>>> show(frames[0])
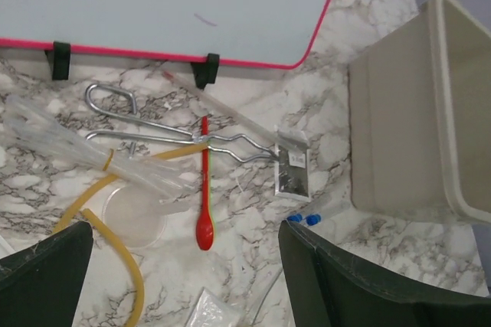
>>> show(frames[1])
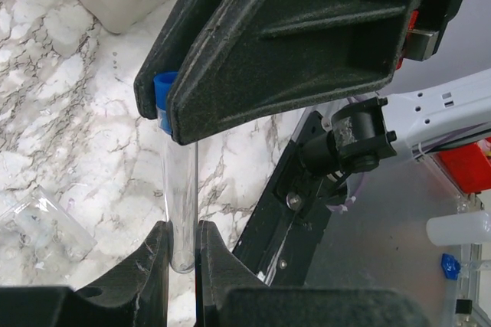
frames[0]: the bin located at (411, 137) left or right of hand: right
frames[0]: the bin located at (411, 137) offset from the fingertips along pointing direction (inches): 8.9
